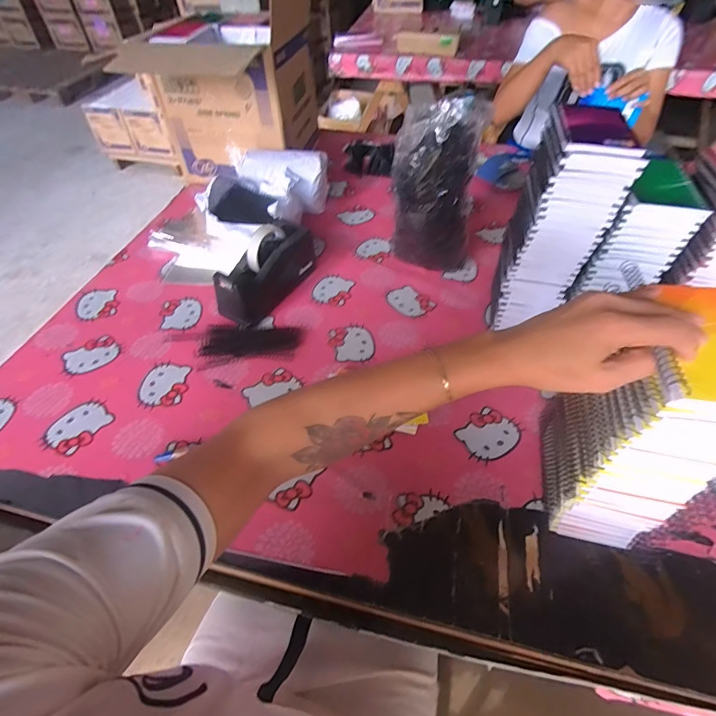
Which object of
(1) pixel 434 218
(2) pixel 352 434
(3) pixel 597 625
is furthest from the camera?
(1) pixel 434 218

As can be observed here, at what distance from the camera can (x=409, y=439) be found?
560 millimetres

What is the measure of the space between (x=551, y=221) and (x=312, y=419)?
16.37 inches

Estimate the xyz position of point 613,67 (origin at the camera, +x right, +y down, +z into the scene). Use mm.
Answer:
(704, -800, 1101)

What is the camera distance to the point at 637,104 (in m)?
0.921

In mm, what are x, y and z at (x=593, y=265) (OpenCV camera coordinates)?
(327, -129, 556)

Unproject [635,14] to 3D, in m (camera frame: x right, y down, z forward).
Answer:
(0.751, -0.929, 1.080)

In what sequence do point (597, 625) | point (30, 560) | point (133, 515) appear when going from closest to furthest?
point (30, 560) < point (133, 515) < point (597, 625)

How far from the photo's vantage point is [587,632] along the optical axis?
41.5cm

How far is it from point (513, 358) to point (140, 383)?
0.553 metres

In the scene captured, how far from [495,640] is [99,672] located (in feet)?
1.191

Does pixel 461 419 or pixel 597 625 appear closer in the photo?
pixel 597 625

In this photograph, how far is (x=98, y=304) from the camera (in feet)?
2.449

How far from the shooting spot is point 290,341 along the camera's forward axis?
678 mm

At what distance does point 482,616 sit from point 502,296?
0.438 metres

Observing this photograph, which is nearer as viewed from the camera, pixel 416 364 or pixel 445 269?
pixel 416 364

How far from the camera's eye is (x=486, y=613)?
0.424m

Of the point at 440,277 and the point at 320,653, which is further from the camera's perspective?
the point at 440,277

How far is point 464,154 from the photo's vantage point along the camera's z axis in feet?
2.017

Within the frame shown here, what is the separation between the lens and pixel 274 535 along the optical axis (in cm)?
47.7

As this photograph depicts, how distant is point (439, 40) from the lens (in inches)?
75.85

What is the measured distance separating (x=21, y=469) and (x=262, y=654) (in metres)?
0.404

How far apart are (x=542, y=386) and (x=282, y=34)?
92.2 cm
